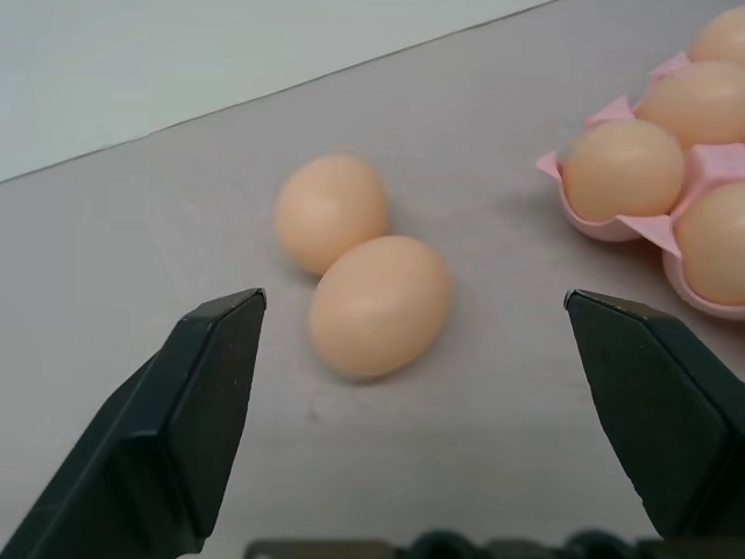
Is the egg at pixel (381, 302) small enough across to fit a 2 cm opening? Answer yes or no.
no
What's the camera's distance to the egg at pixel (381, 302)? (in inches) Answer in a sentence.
Relative to the camera, the egg at pixel (381, 302) sits at a depth of 5.2 in.
